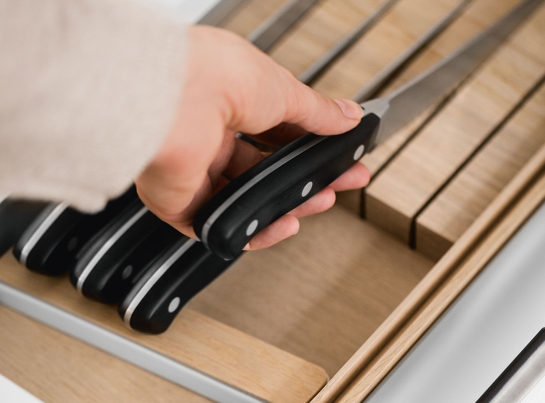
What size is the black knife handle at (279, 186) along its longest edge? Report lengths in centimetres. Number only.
11.5
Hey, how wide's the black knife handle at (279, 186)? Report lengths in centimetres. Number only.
3.0
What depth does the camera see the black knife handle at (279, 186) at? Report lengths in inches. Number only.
19.7
